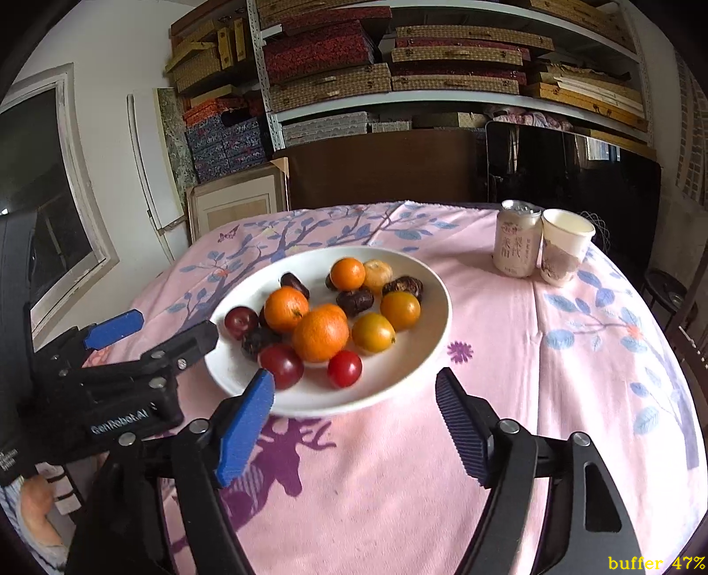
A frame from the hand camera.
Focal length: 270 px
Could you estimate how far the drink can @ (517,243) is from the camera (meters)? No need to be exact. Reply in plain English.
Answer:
The range from the camera to the drink can @ (517,243) is 0.29 meters.
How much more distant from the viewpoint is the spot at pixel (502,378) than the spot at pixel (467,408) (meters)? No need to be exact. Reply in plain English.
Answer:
The depth of the spot at pixel (502,378) exceeds that of the spot at pixel (467,408) by 0.12 meters.
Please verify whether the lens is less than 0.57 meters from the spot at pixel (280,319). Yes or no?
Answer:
Yes.
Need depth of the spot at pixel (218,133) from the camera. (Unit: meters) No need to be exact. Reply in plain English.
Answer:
The spot at pixel (218,133) sits 1.13 meters from the camera.
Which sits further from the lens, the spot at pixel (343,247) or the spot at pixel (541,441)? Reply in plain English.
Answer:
Comparing how far the spot at pixel (541,441) and the spot at pixel (343,247) are from the camera, the farther is the spot at pixel (343,247).
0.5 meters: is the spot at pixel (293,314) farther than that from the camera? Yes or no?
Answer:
No.
